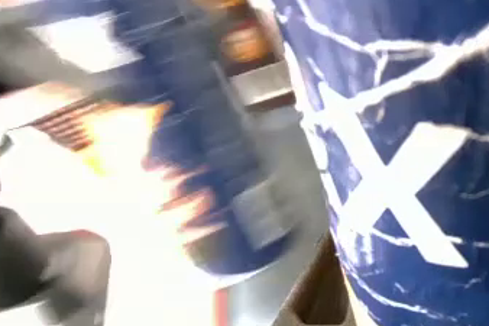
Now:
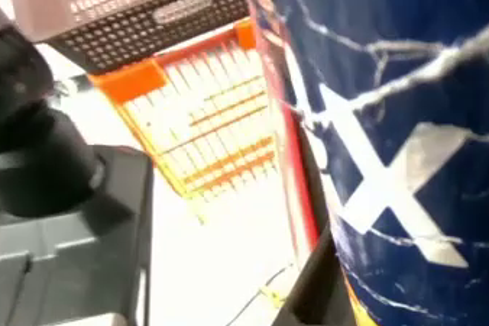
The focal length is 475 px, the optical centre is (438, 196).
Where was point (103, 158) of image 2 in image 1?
[56, 247]
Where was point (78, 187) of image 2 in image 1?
[31, 279]
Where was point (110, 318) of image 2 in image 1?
out of view
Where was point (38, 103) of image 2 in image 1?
out of view
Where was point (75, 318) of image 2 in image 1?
out of view
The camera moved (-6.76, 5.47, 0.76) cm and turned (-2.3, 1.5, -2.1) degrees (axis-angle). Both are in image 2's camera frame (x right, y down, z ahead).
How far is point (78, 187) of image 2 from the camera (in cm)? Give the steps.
In image 1: (31, 279)
Lens distortion: too large to triangulate
Estimated depth ~ 41.3 cm
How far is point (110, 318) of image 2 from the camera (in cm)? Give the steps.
In image 1: out of view, so can't triangulate
Estimated depth ~ 36.4 cm
